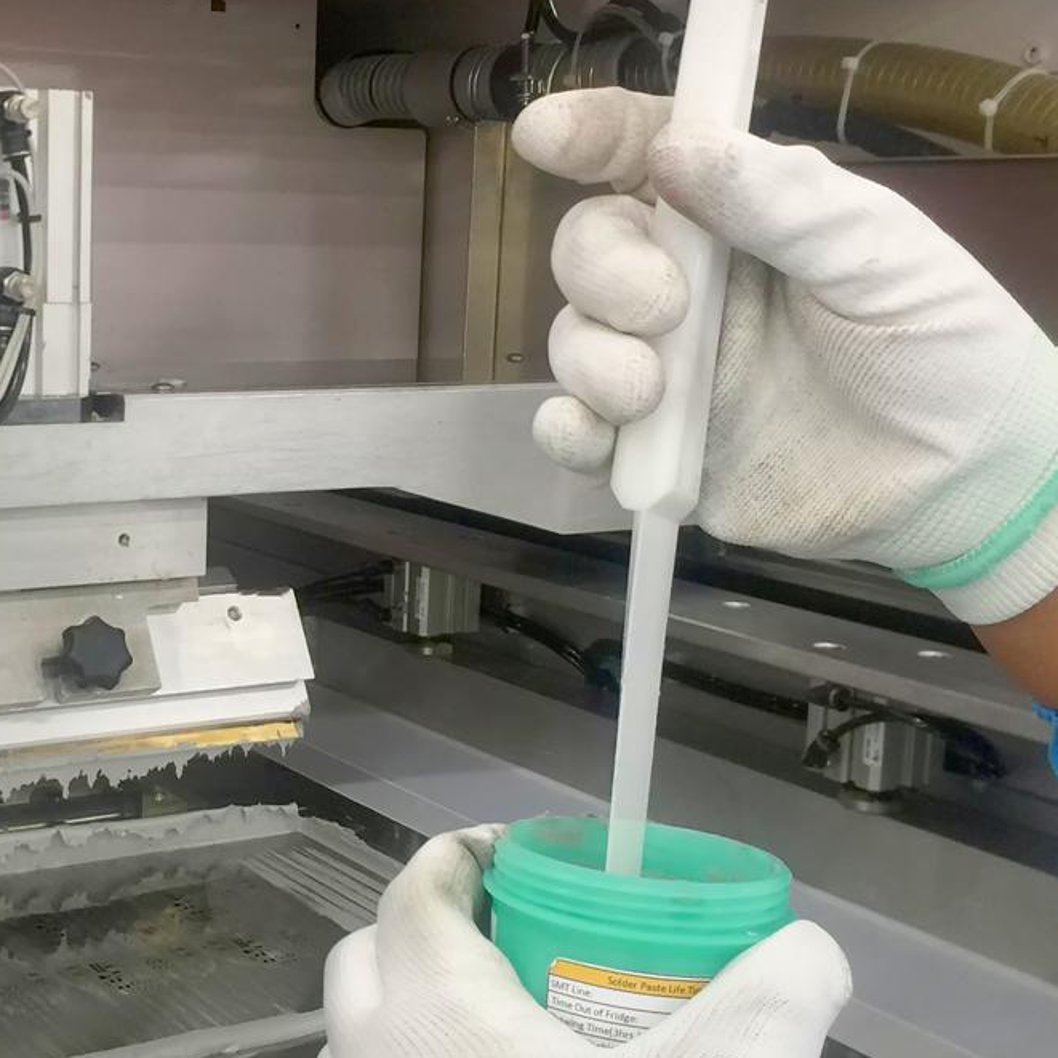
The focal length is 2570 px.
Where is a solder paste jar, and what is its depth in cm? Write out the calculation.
Location: (626, 919)
Endpoints: (492, 927), (788, 911)
Apparent size = sqrt((788 - 492)^2 + (927 - 911)^2) = 296 px
Physical size: about 6.4 cm
Depth = focal length * physical size / apparent size = 2570 * 6.4 / 296 = 55.6 cm
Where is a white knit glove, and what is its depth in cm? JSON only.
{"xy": [829, 362], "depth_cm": 63.5}
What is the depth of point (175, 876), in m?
0.888
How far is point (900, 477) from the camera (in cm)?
63.8
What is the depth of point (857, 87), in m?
0.892
